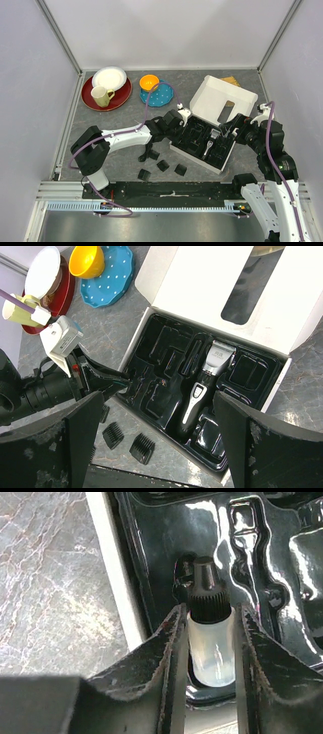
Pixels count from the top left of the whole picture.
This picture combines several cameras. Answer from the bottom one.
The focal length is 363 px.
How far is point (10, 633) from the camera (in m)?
0.196
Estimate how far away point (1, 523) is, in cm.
18.9
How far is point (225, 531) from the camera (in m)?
0.157
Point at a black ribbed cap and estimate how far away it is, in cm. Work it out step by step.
Location: (210, 605)
Edges: (200, 557), (213, 624)
Size in pixels = √((213 - 200)² + (624 - 557)²) = 68 px
True size ≈ 2.6 cm
Distance from the camera = focal length × true size / size in pixels = 363 × 2.6 / 68 = 13.9 cm
